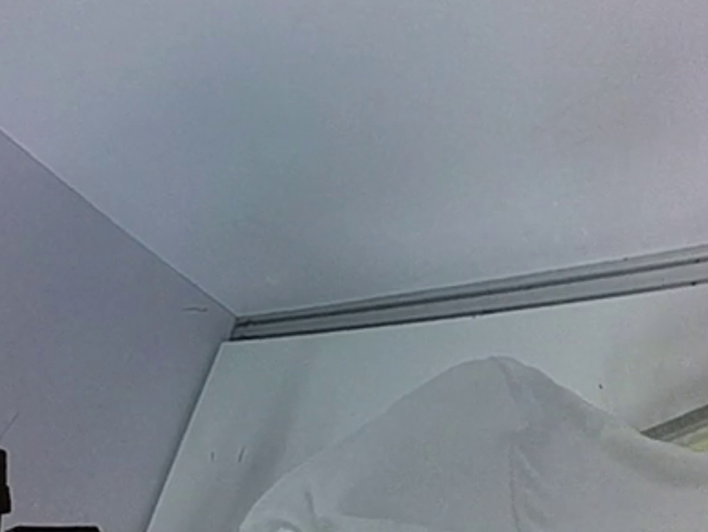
Query: Can you tell if point <630, 400> is closer to the camera than point <180, 153>? Yes or no?
Result: yes
Query: Can you tell if point <650, 288> is closer to the camera than point <672, 101>? Yes or no?
Result: no
Query: Can you tell if point <642, 364> is closer to the camera than point <692, 105>? Yes or no?
Result: no
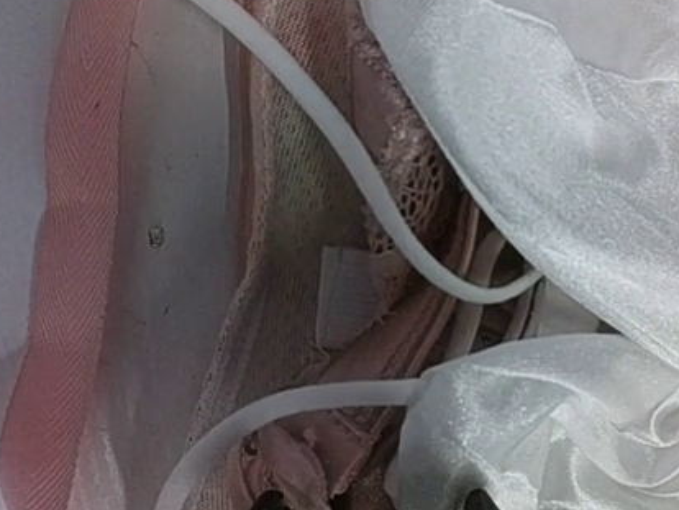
Query: Can you tell if point <578, 110> is closer to the camera than point <328, 328>? Yes or no?
Result: yes
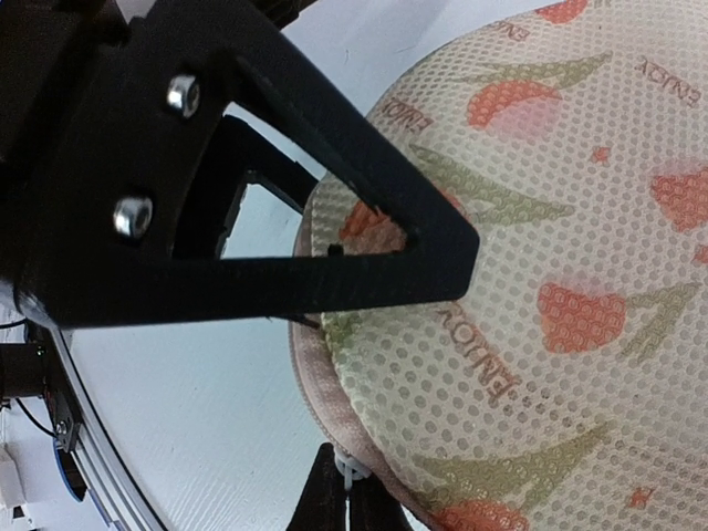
Query: Can you tell if point <226, 337> is closer to the camera than point <397, 222>? Yes or no?
Result: no
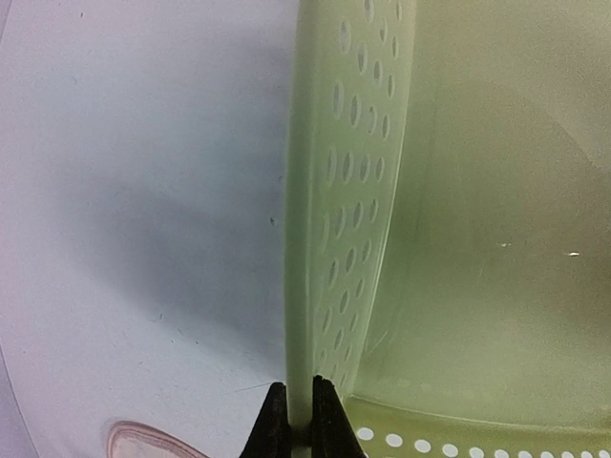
Query: Can you tell if point <182, 156> is closer to the camera than point <179, 394>? Yes or no?
Result: yes
